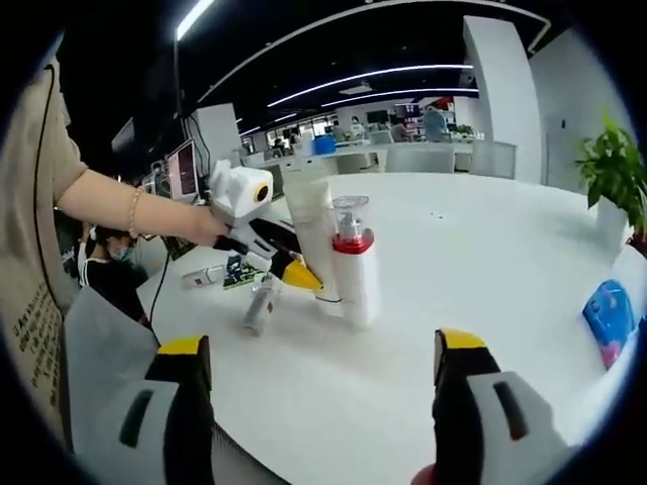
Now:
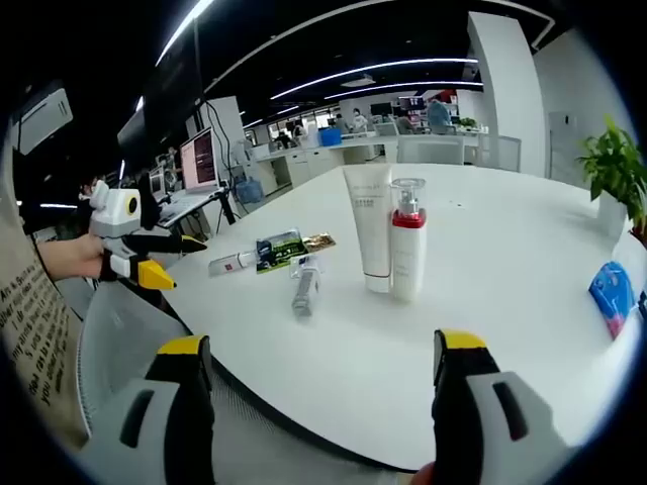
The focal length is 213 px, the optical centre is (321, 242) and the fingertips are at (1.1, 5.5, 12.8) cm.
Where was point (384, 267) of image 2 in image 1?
[333, 291]
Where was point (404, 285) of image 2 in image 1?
[354, 312]
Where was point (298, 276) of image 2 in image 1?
[254, 295]
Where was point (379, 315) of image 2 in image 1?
[333, 342]
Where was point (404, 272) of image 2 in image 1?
[351, 299]
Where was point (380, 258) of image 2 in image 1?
[328, 282]
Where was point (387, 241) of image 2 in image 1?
[332, 266]
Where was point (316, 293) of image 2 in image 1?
[269, 314]
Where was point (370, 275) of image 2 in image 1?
[321, 299]
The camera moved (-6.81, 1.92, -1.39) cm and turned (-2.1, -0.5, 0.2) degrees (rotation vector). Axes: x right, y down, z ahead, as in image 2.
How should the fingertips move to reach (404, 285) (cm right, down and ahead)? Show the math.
Same point in image 1: (354, 312)
Lens distortion: too large to triangulate
Depth by eye ≈ 26.4 cm
Right of the camera ≈ 11.0 cm
Down from the camera ≈ 5.8 cm
Offset = (right, down, depth) - fingertips = (11.0, 5.8, 26.4) - (1.1, 5.5, 12.8) = (9.9, 0.3, 13.6) cm
If I closed now, would that point be between the fingertips? no
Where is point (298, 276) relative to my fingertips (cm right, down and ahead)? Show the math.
Same point in image 1: (254, 295)
Lens distortion: too large to triangulate
Depth by eye ≈ 38.7 cm
Right of the camera ≈ -4.3 cm
Down from the camera ≈ 6.3 cm
Offset = (right, down, depth) - fingertips = (-4.3, 6.3, 38.7) - (1.1, 5.5, 12.8) = (-5.4, 0.8, 25.9) cm
If I closed now, would that point be between the fingertips? no
